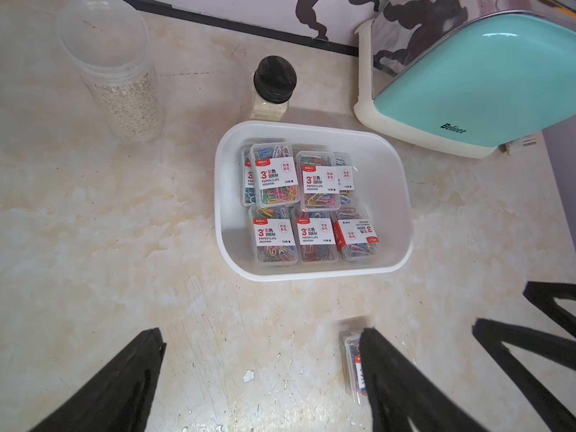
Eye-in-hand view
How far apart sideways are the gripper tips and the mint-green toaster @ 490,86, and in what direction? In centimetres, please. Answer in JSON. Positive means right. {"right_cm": 28.1}
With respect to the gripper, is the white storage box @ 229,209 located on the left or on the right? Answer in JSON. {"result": "left"}
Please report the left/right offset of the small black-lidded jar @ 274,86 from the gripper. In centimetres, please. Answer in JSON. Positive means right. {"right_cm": 2.0}
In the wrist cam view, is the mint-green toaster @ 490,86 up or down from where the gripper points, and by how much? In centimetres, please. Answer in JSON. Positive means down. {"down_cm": -8.1}
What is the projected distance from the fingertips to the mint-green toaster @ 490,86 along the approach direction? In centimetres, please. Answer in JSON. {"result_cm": 25.4}
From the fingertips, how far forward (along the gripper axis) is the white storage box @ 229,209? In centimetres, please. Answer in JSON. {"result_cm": 20.7}
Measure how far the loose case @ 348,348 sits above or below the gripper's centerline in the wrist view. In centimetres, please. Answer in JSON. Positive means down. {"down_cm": 18.5}
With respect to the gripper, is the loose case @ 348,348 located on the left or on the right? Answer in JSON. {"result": "right"}
